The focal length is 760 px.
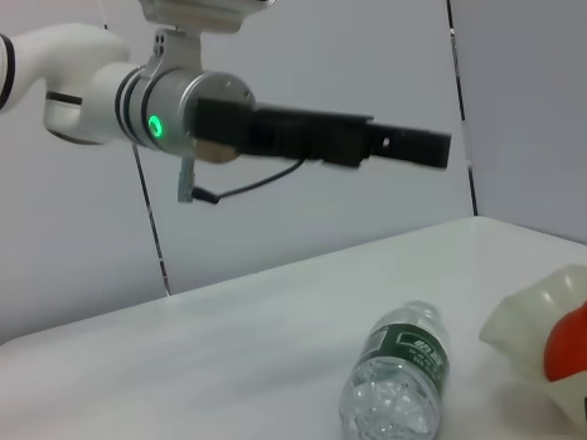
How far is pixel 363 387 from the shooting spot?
1.485 feet

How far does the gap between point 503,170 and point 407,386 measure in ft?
1.70

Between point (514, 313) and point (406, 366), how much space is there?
101 millimetres

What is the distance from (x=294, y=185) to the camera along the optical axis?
0.93 metres

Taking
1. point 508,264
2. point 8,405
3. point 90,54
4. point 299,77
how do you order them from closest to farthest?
point 90,54
point 8,405
point 508,264
point 299,77

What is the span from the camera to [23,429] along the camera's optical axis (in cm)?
60.4

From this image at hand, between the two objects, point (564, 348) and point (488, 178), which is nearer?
point (564, 348)

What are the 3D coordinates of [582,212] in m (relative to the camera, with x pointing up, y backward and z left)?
(0.008, -0.784, -0.297)

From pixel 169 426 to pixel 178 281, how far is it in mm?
364

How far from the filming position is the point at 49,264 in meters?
0.87

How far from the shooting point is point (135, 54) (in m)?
0.85

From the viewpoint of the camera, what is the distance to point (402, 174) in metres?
0.96

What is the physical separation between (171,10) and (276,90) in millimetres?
450

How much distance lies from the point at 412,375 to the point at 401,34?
0.57 m

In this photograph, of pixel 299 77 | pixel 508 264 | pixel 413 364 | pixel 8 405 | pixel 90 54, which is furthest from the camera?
pixel 299 77

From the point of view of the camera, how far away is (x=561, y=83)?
76.8 cm

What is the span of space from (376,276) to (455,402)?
0.993ft

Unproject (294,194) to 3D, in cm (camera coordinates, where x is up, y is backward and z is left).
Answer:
(3.1, -93.1, -0.1)

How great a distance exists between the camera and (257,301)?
0.81 meters

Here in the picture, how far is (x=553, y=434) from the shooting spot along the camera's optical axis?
461mm

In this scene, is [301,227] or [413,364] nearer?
[413,364]

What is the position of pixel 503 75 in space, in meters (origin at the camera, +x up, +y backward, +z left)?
(0.163, -0.858, -0.236)
